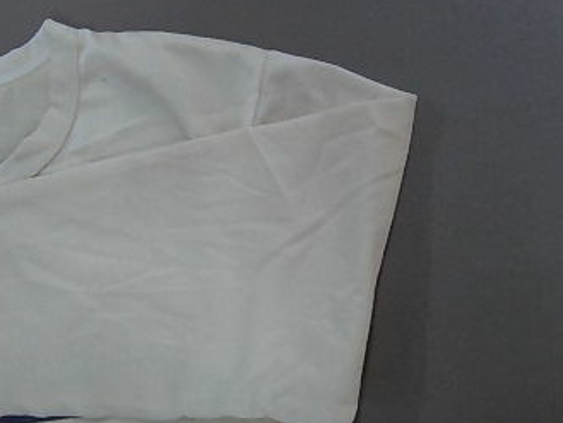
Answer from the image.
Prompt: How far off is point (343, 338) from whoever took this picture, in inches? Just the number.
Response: 14.0

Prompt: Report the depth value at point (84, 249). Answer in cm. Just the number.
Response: 42.0

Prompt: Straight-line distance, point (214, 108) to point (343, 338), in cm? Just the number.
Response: 13.5

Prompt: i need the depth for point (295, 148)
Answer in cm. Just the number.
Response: 38.3

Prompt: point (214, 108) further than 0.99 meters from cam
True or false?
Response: false

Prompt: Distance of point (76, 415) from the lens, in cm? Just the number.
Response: 40.9

